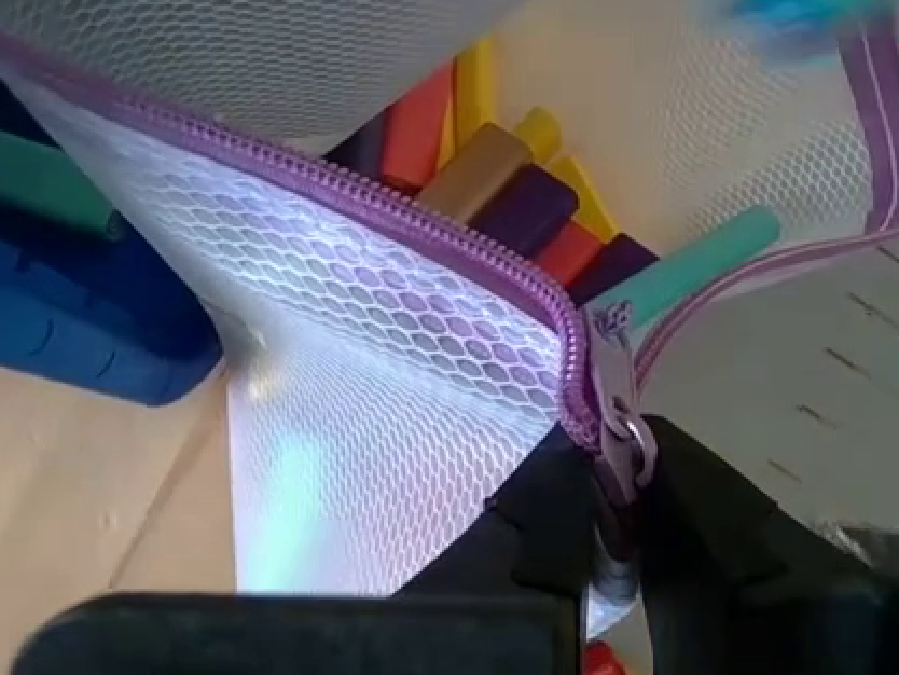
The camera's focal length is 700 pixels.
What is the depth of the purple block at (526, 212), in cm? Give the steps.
Real span ≈ 2.9 cm
Edges: (503, 192), (555, 237)
Span in the image = √((555 - 503)² + (237 - 192)²) = 69 px
Distance = focal length × real span / span in the image = 700 × 2.9 / 69 = 29.4 cm
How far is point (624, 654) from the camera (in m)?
0.29
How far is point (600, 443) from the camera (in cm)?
9.4
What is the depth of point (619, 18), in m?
0.33
